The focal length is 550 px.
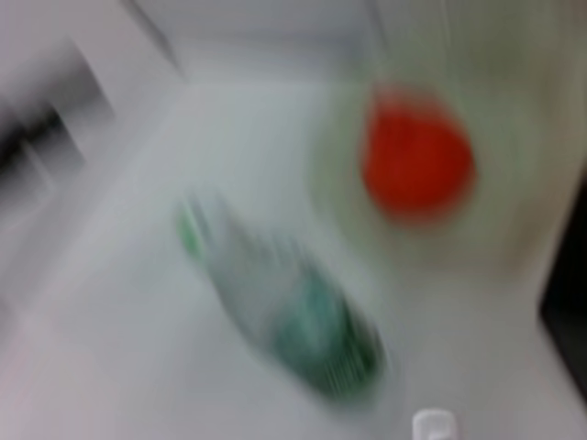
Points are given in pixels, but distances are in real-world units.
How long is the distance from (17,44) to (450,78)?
21.01 inches

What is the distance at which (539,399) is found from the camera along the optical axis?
0.335m

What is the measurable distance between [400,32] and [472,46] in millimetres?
66

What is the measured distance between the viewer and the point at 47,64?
70.3 cm

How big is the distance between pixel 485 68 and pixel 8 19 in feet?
1.893

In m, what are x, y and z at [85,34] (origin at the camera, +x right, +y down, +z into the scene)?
(-0.271, -0.237, 0.710)

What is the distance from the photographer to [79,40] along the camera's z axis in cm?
70.8

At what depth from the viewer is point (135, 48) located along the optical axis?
2.353ft

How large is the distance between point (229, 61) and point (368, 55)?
20.4 cm

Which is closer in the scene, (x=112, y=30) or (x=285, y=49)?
(x=285, y=49)

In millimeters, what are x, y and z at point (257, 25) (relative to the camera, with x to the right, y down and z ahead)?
(-45, -208, 592)

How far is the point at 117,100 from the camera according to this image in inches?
28.00

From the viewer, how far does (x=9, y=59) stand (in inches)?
27.41

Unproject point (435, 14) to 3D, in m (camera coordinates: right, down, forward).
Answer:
(0.109, -0.166, 0.450)

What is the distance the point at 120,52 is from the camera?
2.346ft

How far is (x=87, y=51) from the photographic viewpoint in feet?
2.328

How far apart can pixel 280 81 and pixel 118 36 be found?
0.786ft

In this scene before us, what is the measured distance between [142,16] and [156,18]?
0.027m

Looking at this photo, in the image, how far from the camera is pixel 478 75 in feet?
1.556
